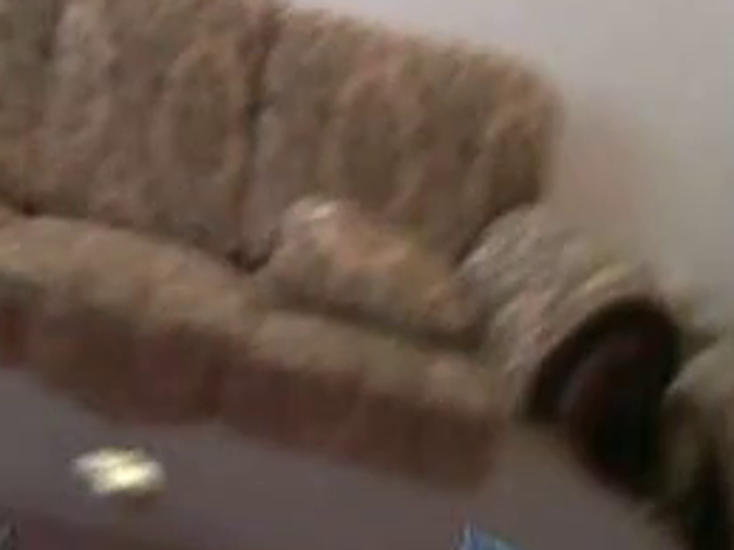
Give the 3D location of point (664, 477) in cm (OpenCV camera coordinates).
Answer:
(55.6, 29.2, 192.0)

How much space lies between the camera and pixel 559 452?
56.21 inches

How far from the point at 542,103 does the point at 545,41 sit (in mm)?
319

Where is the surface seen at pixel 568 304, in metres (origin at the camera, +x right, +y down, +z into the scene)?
(0.371, 0.042, 1.874)

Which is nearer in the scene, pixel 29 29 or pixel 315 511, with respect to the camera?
pixel 315 511

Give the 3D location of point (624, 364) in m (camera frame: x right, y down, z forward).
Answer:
(0.480, 0.128, 1.902)

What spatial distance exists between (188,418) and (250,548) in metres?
0.27

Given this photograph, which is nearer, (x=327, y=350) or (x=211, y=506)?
(x=211, y=506)

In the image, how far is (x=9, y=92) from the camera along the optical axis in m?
2.22

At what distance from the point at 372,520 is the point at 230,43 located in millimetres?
1502

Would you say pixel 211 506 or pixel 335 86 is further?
pixel 335 86

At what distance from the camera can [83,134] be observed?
7.349 feet

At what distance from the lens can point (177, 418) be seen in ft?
3.62

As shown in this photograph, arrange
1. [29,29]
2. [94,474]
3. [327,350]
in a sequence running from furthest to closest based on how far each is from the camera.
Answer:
[29,29] → [327,350] → [94,474]

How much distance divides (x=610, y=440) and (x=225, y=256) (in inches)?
37.07

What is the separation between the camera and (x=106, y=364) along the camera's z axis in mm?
1187

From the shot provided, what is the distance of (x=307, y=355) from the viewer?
178.4 cm

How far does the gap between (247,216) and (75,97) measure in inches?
19.52

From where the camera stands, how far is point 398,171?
2364 millimetres

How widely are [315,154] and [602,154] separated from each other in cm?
89.4

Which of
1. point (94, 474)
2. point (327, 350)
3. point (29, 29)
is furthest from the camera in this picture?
point (29, 29)

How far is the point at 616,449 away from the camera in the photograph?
6.347 feet

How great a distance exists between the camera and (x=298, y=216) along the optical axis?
2.12m
